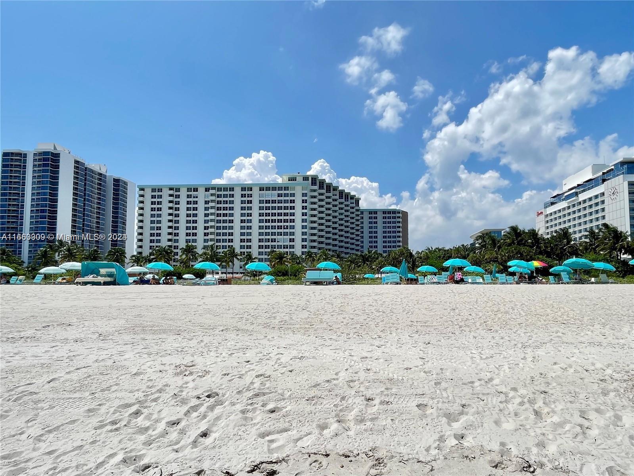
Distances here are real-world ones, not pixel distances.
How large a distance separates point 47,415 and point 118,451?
142 cm

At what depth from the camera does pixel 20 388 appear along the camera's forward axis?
5.14 metres

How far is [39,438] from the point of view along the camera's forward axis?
3.94 metres

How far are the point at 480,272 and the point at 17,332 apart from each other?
40772 millimetres

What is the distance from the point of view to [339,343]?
7750 mm

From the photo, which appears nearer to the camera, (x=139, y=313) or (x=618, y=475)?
(x=618, y=475)

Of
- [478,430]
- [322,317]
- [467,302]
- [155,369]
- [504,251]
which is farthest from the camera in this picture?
[504,251]

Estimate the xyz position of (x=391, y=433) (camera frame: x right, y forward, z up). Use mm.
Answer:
(834, 4051, -2187)

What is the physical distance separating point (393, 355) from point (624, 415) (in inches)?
131

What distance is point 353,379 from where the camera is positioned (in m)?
5.59

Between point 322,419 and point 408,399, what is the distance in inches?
50.6

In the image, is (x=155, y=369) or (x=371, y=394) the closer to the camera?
(x=371, y=394)

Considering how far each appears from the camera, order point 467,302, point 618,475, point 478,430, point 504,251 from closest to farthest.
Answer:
1. point 618,475
2. point 478,430
3. point 467,302
4. point 504,251

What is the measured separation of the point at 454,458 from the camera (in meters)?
3.60

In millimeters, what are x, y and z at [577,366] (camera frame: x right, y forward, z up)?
(4457, 6184, -2194)

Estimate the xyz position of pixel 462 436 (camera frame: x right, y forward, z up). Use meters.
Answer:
(1.61, 4.00, -2.19)

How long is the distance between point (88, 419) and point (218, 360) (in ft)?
7.81

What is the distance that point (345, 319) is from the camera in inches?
410

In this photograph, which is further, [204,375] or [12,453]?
[204,375]

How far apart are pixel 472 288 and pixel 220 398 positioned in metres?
19.1

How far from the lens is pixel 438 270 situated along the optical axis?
51781 mm

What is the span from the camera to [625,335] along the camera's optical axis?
27.6 feet

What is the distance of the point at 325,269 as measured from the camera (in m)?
38.6
